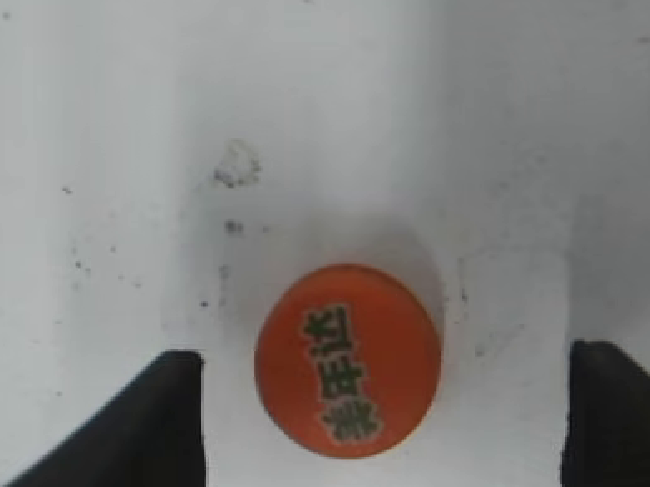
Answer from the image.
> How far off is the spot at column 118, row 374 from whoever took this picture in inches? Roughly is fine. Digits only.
6
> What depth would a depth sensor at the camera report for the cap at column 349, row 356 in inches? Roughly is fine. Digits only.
5
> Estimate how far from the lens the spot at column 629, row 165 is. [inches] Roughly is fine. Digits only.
5
